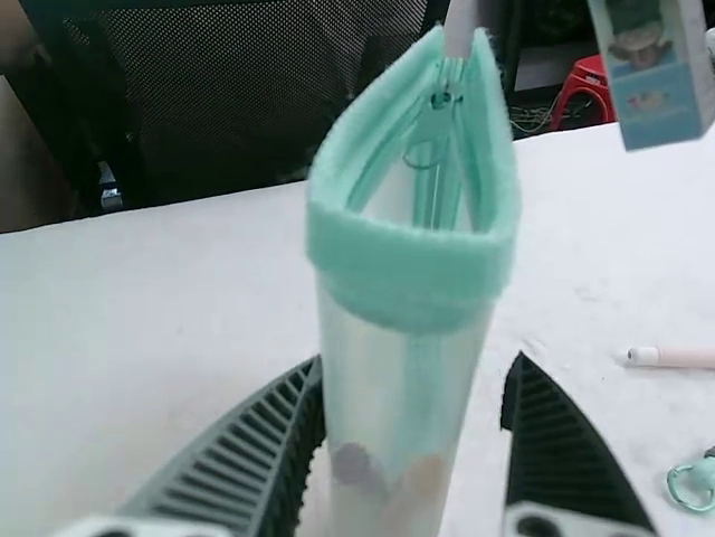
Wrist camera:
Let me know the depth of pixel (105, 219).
46.3 cm

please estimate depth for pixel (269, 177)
68.1 cm

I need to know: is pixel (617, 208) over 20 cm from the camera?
yes

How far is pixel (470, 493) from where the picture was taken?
25.0 cm

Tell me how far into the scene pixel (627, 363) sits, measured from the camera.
30.9 cm

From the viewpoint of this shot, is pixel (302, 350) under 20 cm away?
no

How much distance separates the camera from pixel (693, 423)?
27.4 cm

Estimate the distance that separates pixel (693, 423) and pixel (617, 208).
22.4 cm

